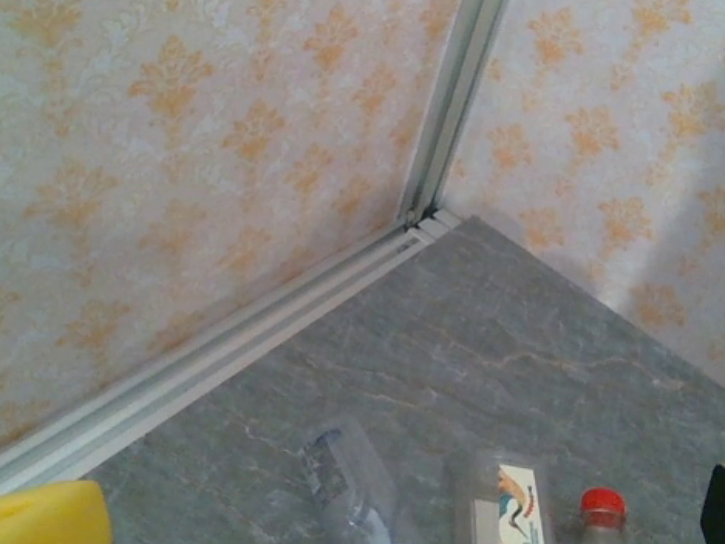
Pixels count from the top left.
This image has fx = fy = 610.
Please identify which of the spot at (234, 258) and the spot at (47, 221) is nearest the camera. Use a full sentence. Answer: Of the spot at (234, 258) and the spot at (47, 221), the one in front from the camera's view is the spot at (47, 221).
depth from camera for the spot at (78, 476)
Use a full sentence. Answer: Seen from the camera, the spot at (78, 476) lies at a depth of 419mm.
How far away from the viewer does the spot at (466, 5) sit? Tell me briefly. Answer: The spot at (466, 5) is at a depth of 569mm.
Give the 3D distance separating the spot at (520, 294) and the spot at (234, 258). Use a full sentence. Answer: The distance from the spot at (520, 294) to the spot at (234, 258) is 292mm.
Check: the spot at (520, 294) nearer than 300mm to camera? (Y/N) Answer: N.
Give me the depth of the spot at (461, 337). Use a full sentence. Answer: In this image, the depth of the spot at (461, 337) is roughly 570mm.
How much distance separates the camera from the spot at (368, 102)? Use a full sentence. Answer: As far as I can tell, the spot at (368, 102) is 559mm from the camera.
